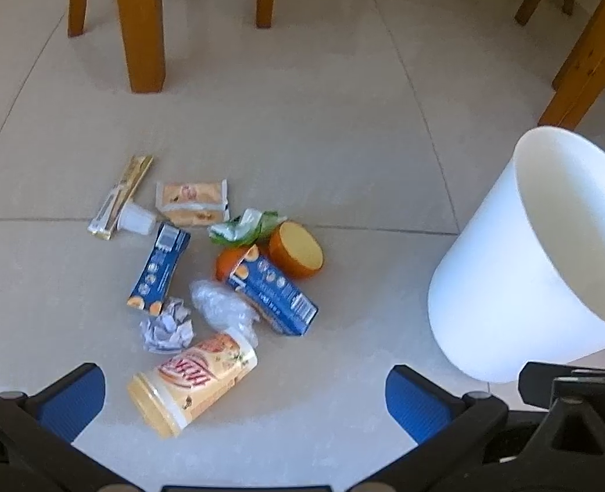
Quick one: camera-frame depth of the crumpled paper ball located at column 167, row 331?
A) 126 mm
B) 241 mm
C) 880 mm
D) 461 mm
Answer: D
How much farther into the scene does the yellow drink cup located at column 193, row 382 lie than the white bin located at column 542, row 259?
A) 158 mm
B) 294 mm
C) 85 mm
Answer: C
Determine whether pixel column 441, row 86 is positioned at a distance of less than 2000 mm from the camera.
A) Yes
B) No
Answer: A
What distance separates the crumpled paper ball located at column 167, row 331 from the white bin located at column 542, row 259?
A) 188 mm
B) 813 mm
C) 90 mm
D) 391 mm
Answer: D
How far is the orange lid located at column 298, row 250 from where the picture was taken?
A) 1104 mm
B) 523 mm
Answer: B
